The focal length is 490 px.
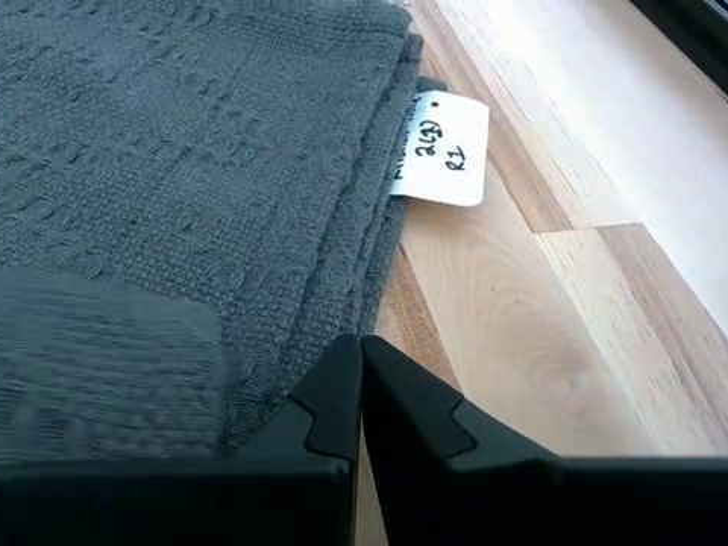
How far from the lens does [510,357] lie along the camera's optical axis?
127mm

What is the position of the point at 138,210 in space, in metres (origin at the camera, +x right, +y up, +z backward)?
(-0.055, 0.015, -0.116)

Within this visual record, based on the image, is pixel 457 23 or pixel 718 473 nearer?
pixel 718 473

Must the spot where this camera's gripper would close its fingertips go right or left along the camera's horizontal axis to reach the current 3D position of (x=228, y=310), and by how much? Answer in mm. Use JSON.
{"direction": "left", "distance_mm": 30}

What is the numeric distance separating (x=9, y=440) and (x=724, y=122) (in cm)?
27.8

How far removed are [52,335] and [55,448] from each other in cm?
2.2

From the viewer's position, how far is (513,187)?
16.4cm

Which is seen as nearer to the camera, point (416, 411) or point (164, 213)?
point (416, 411)

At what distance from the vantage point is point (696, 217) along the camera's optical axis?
18.2 centimetres

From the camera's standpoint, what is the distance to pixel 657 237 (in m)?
0.170

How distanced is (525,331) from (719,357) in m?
0.060

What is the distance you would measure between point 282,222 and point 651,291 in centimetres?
11.2

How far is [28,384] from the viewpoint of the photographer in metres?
0.085

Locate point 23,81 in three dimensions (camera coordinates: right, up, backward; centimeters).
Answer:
(-9.9, 5.6, -13.4)

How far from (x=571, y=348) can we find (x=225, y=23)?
0.514 feet

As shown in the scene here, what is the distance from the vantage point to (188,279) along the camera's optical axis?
108mm

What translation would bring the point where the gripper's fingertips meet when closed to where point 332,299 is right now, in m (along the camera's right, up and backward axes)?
(-0.008, 0.013, -0.005)

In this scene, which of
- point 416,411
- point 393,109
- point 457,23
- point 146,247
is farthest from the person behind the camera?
point 457,23

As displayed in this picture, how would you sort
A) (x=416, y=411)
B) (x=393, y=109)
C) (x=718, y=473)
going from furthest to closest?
(x=393, y=109)
(x=416, y=411)
(x=718, y=473)

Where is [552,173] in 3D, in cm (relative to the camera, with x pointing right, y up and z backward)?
(6.5, 3.5, -17.7)

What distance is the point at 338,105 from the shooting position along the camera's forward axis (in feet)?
0.508

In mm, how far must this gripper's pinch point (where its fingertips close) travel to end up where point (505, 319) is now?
43

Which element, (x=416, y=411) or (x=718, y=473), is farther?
(x=416, y=411)

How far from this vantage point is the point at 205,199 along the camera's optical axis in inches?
4.82

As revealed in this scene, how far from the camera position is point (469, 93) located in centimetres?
18.8

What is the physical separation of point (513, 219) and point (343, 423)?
10.7 cm

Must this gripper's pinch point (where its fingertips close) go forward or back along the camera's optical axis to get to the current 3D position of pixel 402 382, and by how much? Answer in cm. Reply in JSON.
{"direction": "back", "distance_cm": 2.9}
